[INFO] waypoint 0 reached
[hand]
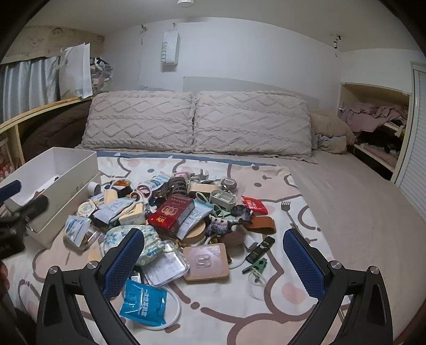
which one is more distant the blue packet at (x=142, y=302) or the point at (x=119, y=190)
The point at (x=119, y=190).
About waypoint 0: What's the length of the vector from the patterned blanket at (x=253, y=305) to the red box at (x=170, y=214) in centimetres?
~21.6 centimeters.
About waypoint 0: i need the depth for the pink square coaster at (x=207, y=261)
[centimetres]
~24.7 centimeters.
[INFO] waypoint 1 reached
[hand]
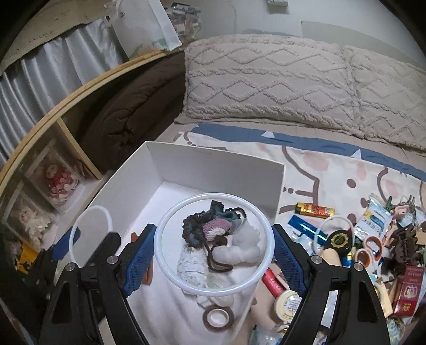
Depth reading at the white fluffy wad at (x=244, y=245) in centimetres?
~22.4 centimeters.
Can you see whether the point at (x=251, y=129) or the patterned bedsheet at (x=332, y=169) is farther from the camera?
The point at (x=251, y=129).
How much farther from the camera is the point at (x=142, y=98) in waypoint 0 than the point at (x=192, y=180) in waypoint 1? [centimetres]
42.9 centimeters.
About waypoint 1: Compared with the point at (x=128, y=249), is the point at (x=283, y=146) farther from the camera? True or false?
True.
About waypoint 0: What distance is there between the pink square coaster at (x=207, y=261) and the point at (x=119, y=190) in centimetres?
~30.3 centimeters.
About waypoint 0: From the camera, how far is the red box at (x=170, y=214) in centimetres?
~29.7 centimeters.
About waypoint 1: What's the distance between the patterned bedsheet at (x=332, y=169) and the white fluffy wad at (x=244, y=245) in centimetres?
~25.6 centimeters.
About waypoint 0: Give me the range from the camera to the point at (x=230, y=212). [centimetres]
~35.3 centimeters.
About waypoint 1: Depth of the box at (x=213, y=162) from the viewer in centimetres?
~26.6 centimeters.
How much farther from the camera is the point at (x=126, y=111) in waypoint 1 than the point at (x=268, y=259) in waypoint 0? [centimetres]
11.3 centimeters.
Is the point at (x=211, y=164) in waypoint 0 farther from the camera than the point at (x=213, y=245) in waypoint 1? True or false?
True.
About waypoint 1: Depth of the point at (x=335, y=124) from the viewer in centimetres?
~39.4 centimeters.
